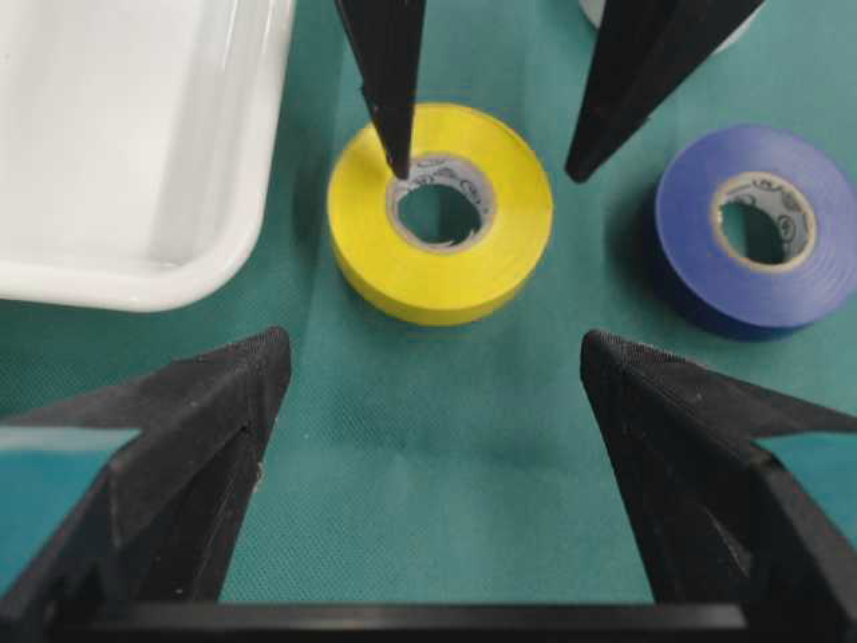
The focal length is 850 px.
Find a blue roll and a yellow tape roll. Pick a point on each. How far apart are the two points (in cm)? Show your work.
Blue roll: pixel (766, 168), depth ~ 29.0 cm
Yellow tape roll: pixel (426, 284), depth ~ 26.7 cm
Offset in the image plane ~ 12.3 cm
Depth offset = 29.0 - 26.7 = 2.3 cm
Straight-line distance = sqrt(offset in the image plane**2 + depth offset**2) = sqrt(12.3**2 + 2.3**2) = 12.5 cm
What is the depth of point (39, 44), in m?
0.301
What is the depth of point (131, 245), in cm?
28.1
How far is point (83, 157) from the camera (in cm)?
28.9
